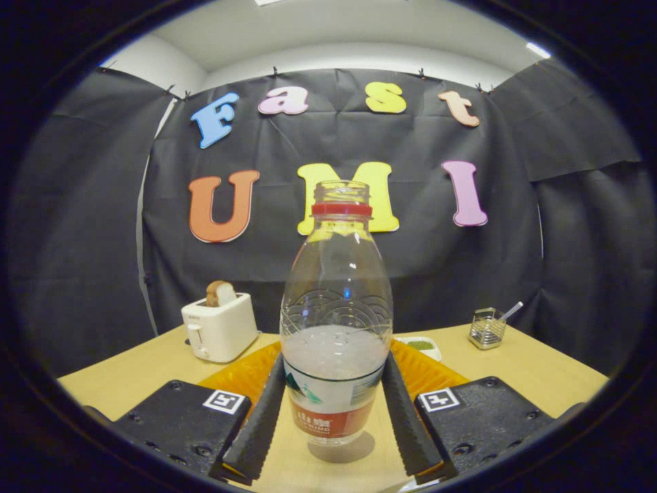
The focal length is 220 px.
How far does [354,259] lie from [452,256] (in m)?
0.723

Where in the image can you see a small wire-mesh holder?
(487,329)

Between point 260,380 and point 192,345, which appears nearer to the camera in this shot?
point 260,380

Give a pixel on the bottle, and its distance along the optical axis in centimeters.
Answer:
[335, 307], 9.5 centimeters

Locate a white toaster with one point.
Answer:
(220,329)

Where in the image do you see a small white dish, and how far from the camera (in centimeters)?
(423, 346), 48.7 centimeters

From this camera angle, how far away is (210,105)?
777mm

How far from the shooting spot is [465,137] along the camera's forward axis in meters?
0.699

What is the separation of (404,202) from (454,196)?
20.1 cm

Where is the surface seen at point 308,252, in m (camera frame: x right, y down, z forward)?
(-0.010, 0.003, 0.106)

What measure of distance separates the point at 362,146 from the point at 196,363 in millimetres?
978

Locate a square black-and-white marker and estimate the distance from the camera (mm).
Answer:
[226,401], 59 mm

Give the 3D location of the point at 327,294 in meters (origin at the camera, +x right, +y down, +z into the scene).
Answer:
(0.000, 0.024, 0.096)

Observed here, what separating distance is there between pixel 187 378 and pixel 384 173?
929 mm

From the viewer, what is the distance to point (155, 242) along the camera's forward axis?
2.376ft

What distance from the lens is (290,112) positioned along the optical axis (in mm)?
767

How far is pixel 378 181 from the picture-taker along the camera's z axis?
734 millimetres

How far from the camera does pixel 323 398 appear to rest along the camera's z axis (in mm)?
89

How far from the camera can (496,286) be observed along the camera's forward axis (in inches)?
26.08

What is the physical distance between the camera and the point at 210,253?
2.392ft

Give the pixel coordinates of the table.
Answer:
[545, 376]

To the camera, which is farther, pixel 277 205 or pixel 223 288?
pixel 277 205
